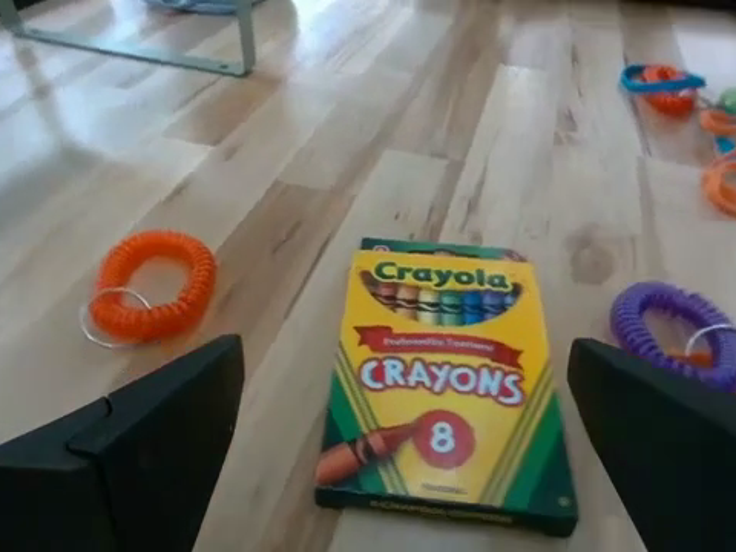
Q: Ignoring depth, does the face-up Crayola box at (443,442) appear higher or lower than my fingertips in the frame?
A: Lower
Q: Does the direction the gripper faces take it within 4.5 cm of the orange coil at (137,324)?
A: No
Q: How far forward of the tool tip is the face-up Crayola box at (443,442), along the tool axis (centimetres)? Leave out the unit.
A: 2.0
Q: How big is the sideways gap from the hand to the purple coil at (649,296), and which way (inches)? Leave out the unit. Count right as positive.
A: 3.9
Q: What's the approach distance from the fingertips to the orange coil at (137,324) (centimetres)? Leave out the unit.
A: 6.0
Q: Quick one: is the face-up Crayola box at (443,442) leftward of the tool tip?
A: No
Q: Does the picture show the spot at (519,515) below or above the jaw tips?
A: Below
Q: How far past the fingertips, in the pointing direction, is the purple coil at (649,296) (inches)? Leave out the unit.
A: 3.0
